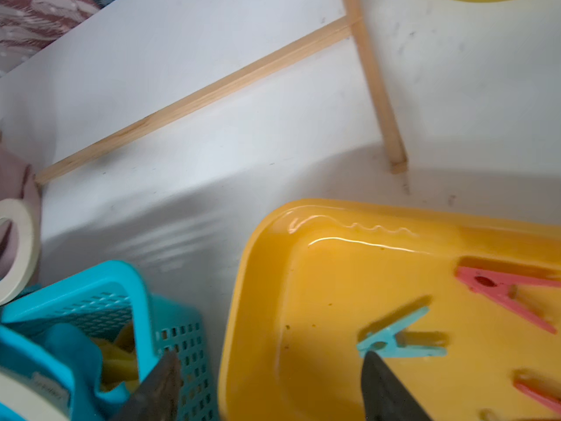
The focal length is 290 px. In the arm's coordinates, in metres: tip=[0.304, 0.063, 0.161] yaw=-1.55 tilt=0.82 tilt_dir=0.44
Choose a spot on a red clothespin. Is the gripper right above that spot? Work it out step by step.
Red clothespin: pixel (491, 283)
Spot straight below the gripper: (345, 319)
Offset right in the image: about 0.097 m
Offset up in the image: about 0.025 m
Image right, in the arm's axes = (cos(yaw), sin(yaw)) = (cos(-1.55), sin(-1.55)) = (0.021, -1.000)
Image up, in the arm's axes = (-sin(yaw), cos(yaw)) = (1.000, 0.021)
Move = offset right * image right + offset up * image up = 0.097 * (0.021, -1.000) + 0.025 * (1.000, 0.021) = (0.027, -0.096) m
New position = tip + move = (0.304, 0.063) + (0.027, -0.096) = (0.331, -0.033) m
Length of the move = sqrt(0.027^2 + (-0.096)^2) = 0.100 m
Lined up (within 0.02 m)? 0.100 >= 0.02, so no
